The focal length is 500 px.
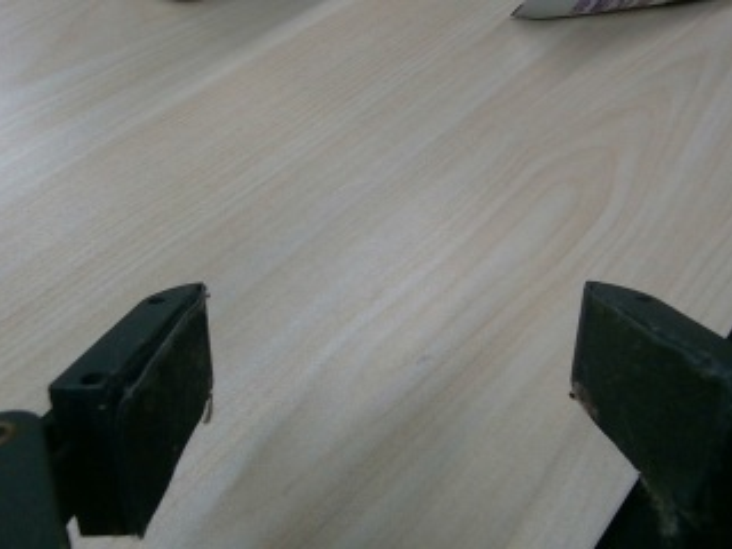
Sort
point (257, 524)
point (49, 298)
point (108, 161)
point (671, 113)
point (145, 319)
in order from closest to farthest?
point (145, 319)
point (257, 524)
point (49, 298)
point (108, 161)
point (671, 113)

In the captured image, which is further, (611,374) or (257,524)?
(257,524)

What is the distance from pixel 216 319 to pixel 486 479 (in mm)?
84

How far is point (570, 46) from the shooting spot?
0.21 metres

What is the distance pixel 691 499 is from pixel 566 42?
0.663 ft

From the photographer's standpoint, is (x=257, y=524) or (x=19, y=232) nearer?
(x=257, y=524)

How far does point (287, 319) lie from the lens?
0.470 ft

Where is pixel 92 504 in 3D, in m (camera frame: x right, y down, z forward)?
(-0.037, 0.031, 0.065)

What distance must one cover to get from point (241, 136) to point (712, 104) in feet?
0.61

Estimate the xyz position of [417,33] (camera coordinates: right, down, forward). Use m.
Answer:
(0.022, -0.104, 0.214)

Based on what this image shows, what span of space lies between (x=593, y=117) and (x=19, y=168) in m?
0.21

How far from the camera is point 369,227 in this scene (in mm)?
161

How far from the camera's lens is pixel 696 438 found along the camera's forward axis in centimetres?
6.7

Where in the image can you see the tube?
(605,8)

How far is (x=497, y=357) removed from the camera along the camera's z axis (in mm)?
141

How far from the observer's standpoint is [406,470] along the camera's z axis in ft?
0.41

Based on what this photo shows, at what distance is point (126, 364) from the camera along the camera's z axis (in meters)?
0.07

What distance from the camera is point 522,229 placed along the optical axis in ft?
0.54
